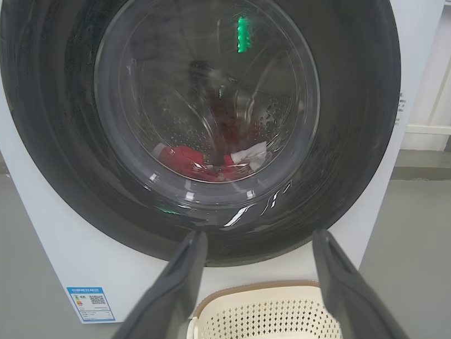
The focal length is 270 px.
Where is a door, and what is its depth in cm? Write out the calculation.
Pixel: (353, 139)
Opposite edges: (19, 133), (391, 133)
Span in pixels = 391 − 19 = 372 px
Real span ≈ 45.9 cm
Depth = focal length × real span ÷ span in pixels = 270 × 45.9 ÷ 372 = 33.3 cm
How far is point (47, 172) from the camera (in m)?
0.340
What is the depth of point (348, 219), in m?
0.476
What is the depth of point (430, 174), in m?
1.244
